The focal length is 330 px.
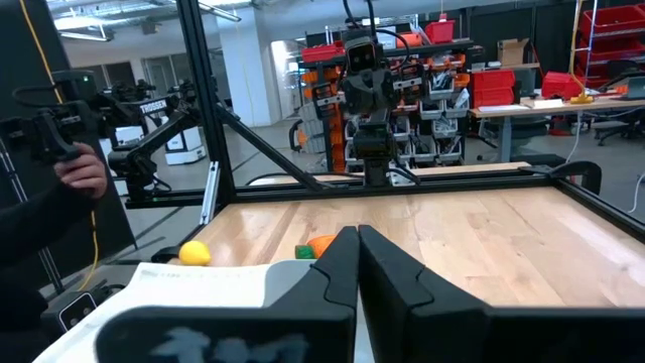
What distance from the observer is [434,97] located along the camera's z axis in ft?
6.895

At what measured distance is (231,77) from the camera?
4970 millimetres

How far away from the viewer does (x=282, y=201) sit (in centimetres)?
76.6

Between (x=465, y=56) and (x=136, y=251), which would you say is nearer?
(x=465, y=56)

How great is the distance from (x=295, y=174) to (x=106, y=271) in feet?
6.657

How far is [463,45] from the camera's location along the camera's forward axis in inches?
80.75

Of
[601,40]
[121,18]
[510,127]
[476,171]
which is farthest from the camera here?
[121,18]

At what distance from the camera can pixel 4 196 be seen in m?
1.783

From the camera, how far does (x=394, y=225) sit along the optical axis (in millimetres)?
592

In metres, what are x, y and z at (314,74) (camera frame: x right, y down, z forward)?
(-0.073, -0.866, 2.594)

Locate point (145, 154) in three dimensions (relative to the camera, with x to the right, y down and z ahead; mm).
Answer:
(-432, -67, 781)

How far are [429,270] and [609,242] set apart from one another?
0.554 m

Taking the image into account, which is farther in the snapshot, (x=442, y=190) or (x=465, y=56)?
(x=465, y=56)

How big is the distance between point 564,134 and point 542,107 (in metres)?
1.831

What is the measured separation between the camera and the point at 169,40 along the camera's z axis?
4.468 meters

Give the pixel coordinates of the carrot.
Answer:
[317, 247]

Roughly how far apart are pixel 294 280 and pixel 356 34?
41.1 cm

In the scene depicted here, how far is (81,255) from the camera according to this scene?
7.026 feet
